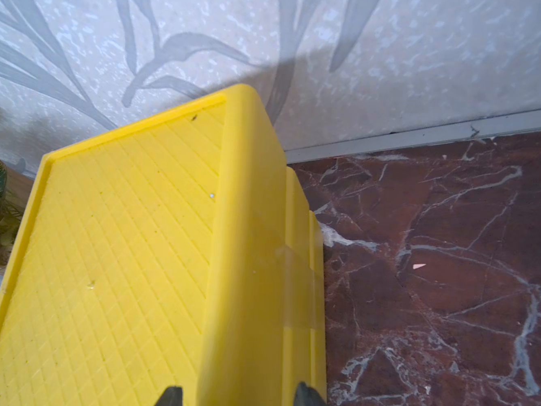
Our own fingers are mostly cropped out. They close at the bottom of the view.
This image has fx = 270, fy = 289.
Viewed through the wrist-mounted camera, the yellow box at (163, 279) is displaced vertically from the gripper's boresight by 0.4 inches up.
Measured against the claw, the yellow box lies left.
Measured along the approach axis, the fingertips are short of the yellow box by 2.1 inches.
